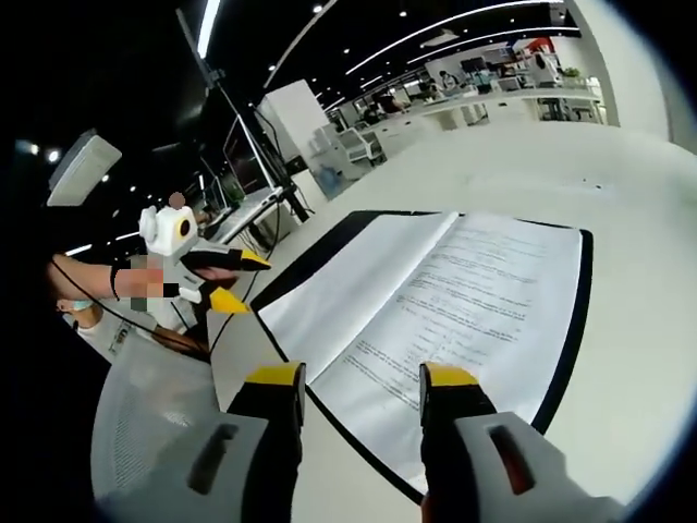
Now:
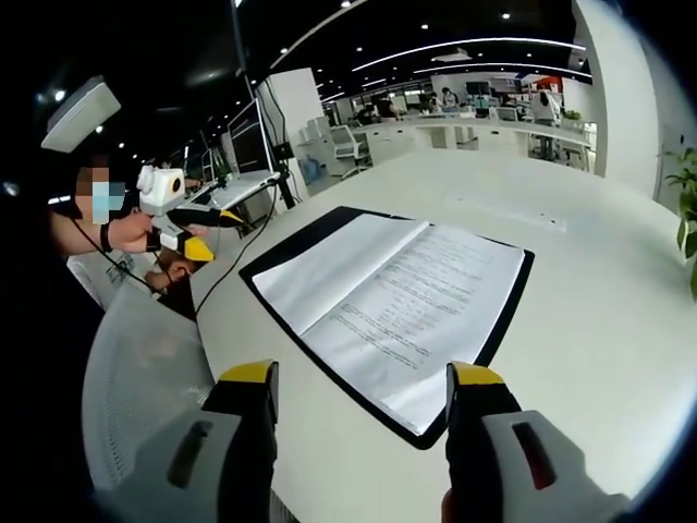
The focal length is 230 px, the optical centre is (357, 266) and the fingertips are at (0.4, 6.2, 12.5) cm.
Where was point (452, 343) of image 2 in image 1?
[511, 388]
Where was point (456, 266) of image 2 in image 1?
[502, 267]
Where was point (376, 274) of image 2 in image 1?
[398, 294]
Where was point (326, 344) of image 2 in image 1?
[341, 399]
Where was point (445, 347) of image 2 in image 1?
[502, 394]
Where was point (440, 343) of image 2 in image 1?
[494, 390]
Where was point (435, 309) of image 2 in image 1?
[482, 337]
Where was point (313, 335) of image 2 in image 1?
[324, 384]
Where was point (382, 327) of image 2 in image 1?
[411, 372]
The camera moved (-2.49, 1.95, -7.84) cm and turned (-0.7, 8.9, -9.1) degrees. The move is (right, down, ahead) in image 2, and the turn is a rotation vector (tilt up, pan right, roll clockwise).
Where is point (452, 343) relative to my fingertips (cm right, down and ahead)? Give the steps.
In image 1: (511, 388)
Lens distortion: too large to triangulate
Depth ≈ 21.2 cm
Right of the camera ≈ 9.7 cm
Down from the camera ≈ 8.0 cm
From the fingertips = (right, down, depth) - fingertips = (9.7, 8.0, 21.2) - (0.4, 6.2, 12.5) = (9.3, 1.8, 8.7) cm
Between the fingers? no
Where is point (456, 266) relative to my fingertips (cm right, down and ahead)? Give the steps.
In image 1: (502, 267)
Lens distortion: too large to triangulate
Depth ≈ 30.3 cm
Right of the camera ≈ 13.9 cm
Down from the camera ≈ 0.0 cm
From the fingertips = (right, down, depth) - fingertips = (13.9, 0.0, 30.3) - (0.4, 6.2, 12.5) = (13.5, -6.2, 17.8) cm
Between the fingers? no
